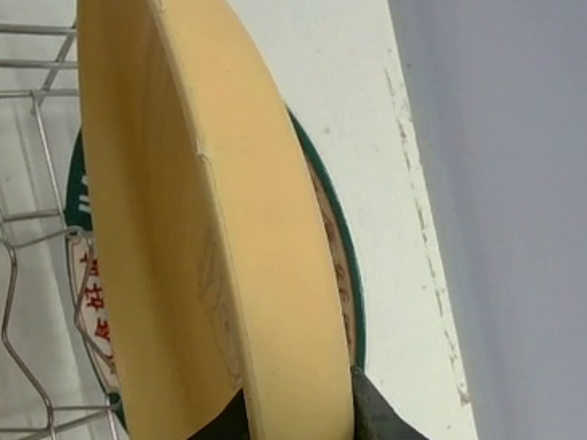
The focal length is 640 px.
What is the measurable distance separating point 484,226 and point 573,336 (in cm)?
11.7

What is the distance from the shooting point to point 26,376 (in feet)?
1.066

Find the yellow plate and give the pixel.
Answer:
[205,260]

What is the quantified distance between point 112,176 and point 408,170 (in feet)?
1.074

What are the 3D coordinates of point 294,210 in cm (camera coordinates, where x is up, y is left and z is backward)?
(0.1, 0.0, -9.8)

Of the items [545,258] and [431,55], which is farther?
[431,55]

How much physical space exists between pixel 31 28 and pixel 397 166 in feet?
0.977

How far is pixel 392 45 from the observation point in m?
0.544

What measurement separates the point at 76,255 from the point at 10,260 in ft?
0.111

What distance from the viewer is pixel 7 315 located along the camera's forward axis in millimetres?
326

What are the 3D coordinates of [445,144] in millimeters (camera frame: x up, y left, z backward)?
(65, -133, -560)

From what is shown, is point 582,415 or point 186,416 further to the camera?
point 582,415

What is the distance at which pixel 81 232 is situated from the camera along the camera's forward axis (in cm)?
32.8

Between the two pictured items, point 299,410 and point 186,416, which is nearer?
point 299,410

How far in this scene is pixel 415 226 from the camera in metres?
0.524

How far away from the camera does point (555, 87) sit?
0.480m

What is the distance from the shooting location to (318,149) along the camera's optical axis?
476 mm

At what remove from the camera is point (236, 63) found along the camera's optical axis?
0.355ft
